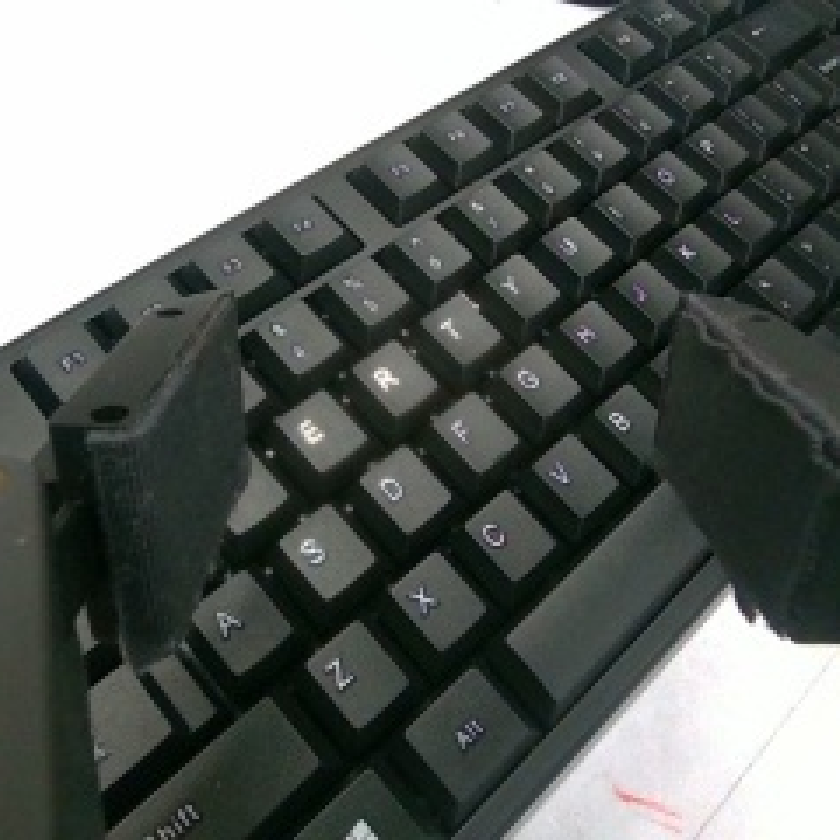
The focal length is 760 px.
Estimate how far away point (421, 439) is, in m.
0.151
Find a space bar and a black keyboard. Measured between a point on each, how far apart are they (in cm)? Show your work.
Space bar: pixel (565, 642), depth ≈ 13.6 cm
Black keyboard: pixel (803, 155), depth ≈ 20.1 cm
Offset in the image plane ≈ 13.4 cm
Depth offset = 20.1 - 13.6 = 6.5 cm
Distance = sqrt(offset in the image plane^2 + depth offset^2) = sqrt(13.4^2 + 6.5^2) = 14.9 cm
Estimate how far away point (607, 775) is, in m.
0.143
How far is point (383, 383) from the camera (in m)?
0.151
